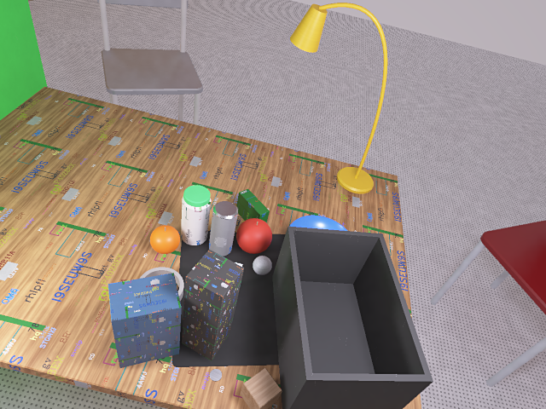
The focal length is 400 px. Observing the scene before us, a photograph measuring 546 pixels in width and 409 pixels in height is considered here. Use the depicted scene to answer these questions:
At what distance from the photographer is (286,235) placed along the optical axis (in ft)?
2.613

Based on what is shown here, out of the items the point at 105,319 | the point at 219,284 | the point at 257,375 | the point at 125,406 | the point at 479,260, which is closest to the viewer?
the point at 219,284

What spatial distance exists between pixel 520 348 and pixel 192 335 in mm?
1644

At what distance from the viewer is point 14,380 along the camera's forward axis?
4.224 feet

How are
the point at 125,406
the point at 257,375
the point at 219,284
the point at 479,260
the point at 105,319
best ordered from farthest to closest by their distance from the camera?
the point at 479,260, the point at 125,406, the point at 105,319, the point at 257,375, the point at 219,284

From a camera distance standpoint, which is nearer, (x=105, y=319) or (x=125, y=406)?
(x=105, y=319)

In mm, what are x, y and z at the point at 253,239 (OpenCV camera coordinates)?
(-43, 77, 888)

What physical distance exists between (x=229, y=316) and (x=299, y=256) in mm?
210

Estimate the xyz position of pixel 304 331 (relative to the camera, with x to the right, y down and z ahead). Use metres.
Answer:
(0.050, 0.201, 0.629)

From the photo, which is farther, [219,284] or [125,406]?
[125,406]

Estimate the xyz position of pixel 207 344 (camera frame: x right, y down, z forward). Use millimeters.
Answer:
(-116, 249, 707)

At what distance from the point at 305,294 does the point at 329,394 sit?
281mm

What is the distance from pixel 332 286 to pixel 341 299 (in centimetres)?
3.6

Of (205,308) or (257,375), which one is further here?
(257,375)

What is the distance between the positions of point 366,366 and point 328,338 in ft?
0.290

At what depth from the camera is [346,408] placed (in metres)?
0.669

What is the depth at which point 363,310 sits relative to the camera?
2.806 ft

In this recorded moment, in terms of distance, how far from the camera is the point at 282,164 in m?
1.208

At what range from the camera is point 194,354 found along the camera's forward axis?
0.744 meters

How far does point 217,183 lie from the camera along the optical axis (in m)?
1.094

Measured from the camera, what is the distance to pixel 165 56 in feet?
6.823

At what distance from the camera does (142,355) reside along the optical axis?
0.696 m

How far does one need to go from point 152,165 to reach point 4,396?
0.886m
